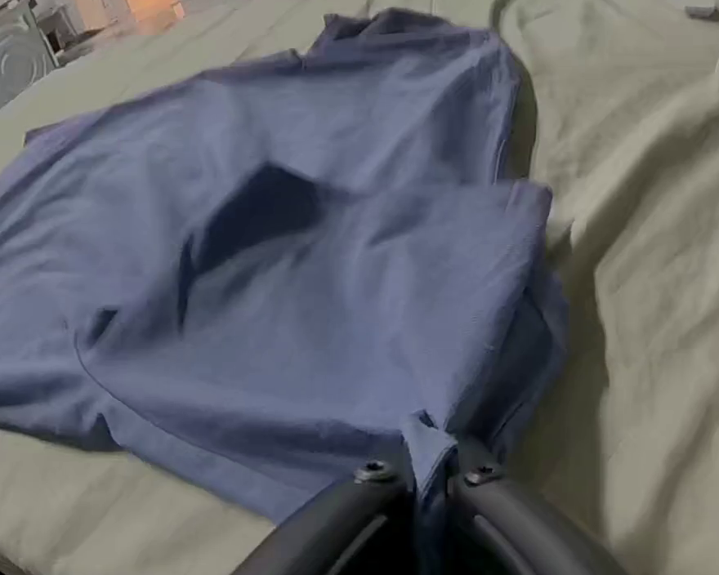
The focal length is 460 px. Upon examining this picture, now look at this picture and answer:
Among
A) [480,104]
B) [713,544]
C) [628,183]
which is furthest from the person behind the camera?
[480,104]

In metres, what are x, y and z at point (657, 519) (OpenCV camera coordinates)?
(0.090, 0.077, 0.114)

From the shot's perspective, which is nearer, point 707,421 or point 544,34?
point 707,421

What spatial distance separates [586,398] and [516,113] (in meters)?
0.215

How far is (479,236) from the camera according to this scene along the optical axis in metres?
0.184

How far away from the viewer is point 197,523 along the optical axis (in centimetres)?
16.4

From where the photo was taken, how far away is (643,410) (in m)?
0.139

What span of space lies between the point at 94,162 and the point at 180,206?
184 millimetres

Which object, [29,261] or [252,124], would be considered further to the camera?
[252,124]

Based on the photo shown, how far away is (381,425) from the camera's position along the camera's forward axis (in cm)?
14.8

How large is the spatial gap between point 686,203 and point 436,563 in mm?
211

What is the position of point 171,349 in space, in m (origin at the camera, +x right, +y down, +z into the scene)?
(-0.087, 0.029, 0.204)

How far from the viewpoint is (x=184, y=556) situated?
154 mm

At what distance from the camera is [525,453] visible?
5.58 inches

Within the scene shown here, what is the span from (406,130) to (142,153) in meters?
0.248

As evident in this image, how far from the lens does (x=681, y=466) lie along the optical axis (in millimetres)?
121

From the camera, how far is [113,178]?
0.358m

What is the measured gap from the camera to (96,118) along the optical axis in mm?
487

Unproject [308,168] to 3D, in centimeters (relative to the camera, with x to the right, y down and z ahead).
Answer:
(-3.4, -7.6, 29.2)

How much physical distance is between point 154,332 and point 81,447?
0.071 m

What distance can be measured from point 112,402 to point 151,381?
2.5 centimetres

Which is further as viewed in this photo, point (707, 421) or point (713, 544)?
point (707, 421)

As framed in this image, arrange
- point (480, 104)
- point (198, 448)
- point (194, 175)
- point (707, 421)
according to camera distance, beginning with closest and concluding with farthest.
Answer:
point (707, 421) → point (198, 448) → point (480, 104) → point (194, 175)
